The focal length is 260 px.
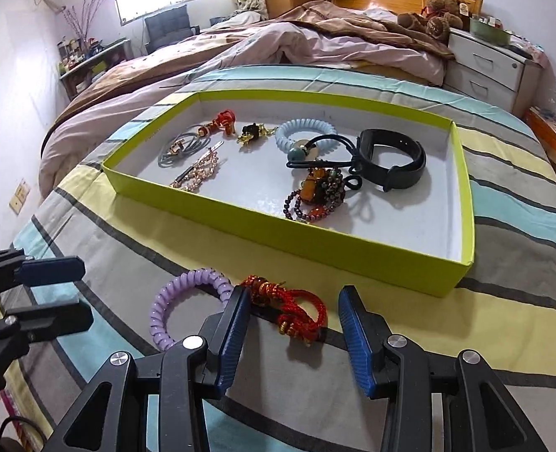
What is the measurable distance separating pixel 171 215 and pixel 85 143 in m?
0.65

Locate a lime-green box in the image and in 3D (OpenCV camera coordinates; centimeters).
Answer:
(361, 260), at (4.0, 1.6, 11.6)

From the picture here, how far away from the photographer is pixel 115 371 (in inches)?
2.28

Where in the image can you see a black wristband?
(395, 160)

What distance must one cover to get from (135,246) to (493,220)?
0.848 ft

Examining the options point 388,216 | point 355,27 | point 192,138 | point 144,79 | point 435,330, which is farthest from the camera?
point 355,27

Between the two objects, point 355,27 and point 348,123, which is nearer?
point 348,123

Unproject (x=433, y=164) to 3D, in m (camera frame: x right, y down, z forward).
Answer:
(0.126, -0.051, 0.178)

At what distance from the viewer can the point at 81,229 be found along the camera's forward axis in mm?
187

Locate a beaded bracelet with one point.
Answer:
[315,199]

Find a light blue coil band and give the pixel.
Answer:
(305, 128)

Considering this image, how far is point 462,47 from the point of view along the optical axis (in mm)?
692

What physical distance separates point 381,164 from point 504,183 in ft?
0.39

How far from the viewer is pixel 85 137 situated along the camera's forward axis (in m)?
0.54

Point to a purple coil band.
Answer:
(188, 303)

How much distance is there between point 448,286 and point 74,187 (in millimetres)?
358

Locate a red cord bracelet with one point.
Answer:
[290, 305]

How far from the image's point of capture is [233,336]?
86 mm

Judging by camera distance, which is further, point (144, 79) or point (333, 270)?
point (144, 79)

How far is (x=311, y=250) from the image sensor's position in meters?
0.13

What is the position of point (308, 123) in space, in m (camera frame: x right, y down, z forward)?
(0.027, -0.095, 0.223)

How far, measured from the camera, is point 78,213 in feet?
0.67

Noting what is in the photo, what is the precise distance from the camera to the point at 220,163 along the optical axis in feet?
0.68
